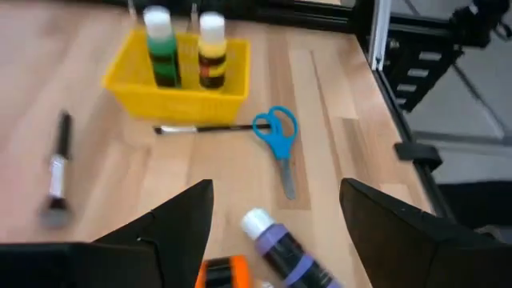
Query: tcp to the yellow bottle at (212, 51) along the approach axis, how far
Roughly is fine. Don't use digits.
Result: nine inches
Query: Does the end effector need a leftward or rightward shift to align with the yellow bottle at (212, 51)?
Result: left
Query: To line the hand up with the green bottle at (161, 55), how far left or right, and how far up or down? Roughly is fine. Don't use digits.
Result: five inches to the left, then two inches up
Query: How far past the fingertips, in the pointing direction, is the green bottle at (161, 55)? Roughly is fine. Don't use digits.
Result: nine inches
